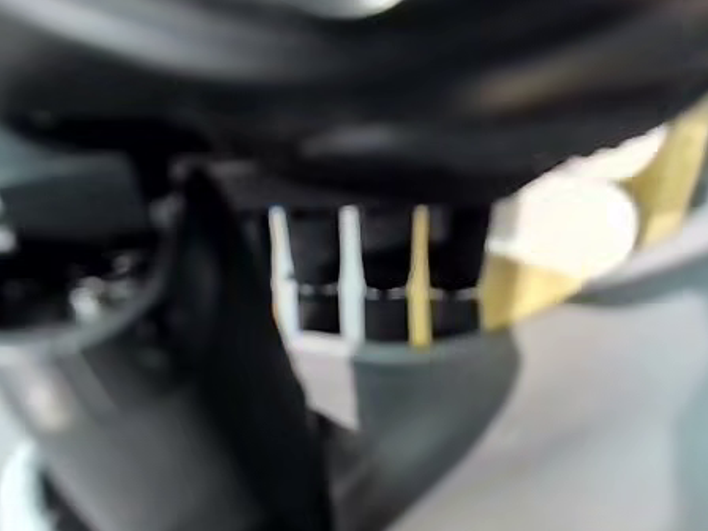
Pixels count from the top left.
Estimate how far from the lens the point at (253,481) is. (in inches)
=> approx. 2.7 in
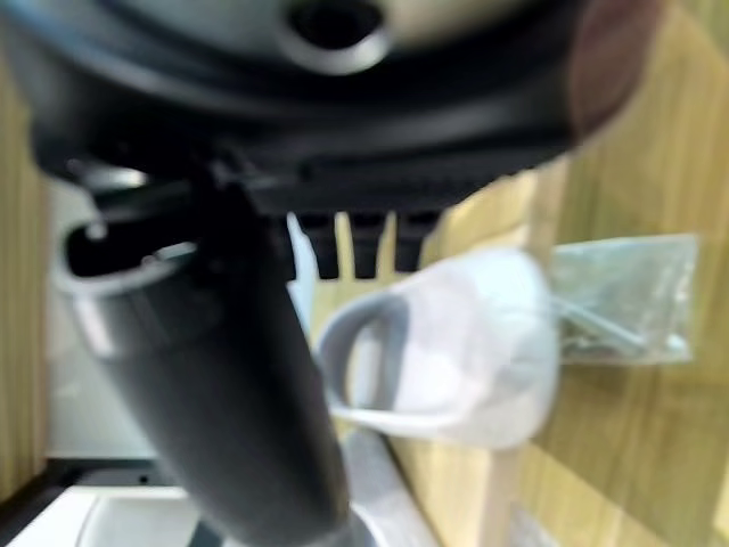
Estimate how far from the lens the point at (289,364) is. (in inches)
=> approx. 2.9 in
